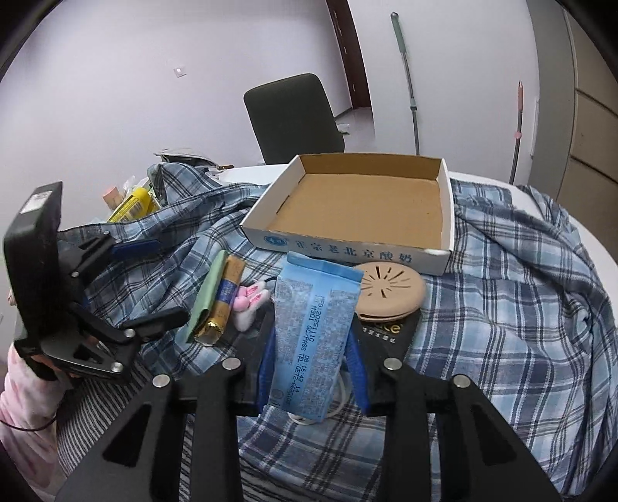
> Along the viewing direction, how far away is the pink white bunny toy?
22.1 cm
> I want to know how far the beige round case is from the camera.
18.5 cm
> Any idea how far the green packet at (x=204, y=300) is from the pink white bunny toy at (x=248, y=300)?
4.3 cm
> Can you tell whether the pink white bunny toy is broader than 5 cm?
Nope
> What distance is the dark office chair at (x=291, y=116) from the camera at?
91.7 cm
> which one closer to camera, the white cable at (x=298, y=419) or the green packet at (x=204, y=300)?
The white cable
